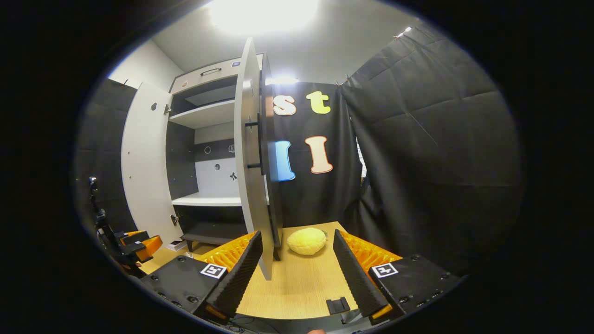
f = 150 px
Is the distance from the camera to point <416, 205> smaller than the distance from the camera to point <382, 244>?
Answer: yes
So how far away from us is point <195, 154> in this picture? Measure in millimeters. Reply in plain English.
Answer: As far as I can tell, point <195, 154> is 707 mm from the camera.
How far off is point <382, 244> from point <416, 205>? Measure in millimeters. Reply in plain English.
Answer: Measured point to point, point <416, 205> and point <382, 244> are 405 mm apart.
